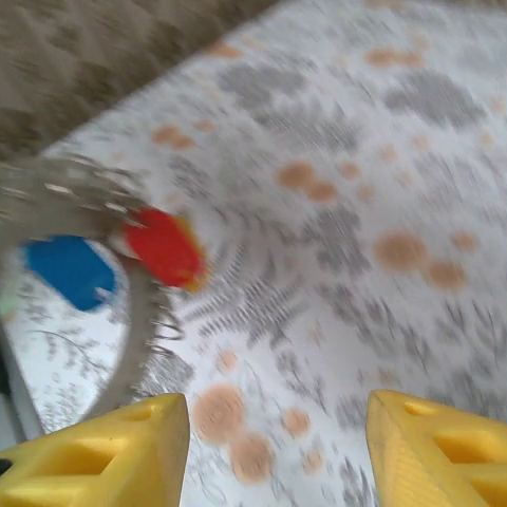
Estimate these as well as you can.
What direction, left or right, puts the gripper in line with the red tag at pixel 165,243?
left

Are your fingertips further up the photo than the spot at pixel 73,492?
yes

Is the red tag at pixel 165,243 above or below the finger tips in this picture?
above

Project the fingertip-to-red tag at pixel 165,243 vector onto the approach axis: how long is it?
8.9 cm

